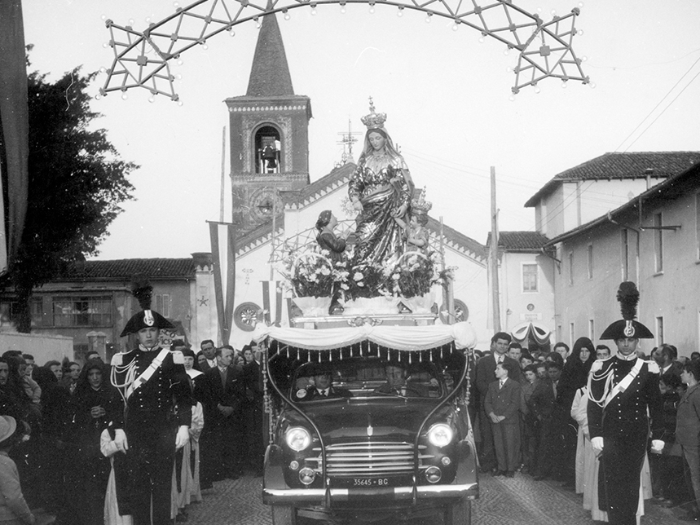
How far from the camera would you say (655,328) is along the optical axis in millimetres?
24780

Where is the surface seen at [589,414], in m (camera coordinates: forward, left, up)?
(8.88, -2.35, -1.49)

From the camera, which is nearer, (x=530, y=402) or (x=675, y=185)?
(x=530, y=402)

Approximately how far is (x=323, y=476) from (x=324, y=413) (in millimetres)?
703

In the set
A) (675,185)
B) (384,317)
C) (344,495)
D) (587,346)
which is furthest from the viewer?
(675,185)

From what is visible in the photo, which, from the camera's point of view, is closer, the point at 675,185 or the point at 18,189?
the point at 18,189

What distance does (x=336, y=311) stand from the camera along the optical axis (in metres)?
10.4

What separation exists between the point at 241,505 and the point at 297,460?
2806 mm

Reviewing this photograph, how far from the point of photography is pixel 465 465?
27.8 feet

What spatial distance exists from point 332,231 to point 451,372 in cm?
266

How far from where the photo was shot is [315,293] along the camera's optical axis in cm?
1060

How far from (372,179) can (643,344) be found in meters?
15.8

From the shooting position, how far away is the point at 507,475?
12.9 m

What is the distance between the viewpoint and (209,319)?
4275cm

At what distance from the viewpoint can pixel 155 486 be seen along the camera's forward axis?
8.22 metres

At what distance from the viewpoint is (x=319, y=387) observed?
360 inches

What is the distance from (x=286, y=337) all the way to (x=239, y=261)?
36.0m

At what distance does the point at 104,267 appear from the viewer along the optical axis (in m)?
46.4

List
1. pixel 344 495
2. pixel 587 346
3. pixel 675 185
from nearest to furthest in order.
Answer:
pixel 344 495
pixel 587 346
pixel 675 185

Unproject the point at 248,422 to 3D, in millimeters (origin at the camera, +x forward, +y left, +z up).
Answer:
(13947, 1569, -2467)

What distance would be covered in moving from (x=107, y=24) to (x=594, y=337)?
2548 centimetres

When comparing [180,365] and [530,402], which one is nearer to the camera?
[180,365]

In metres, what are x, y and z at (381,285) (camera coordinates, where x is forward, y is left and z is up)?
(10.77, -0.38, -0.28)
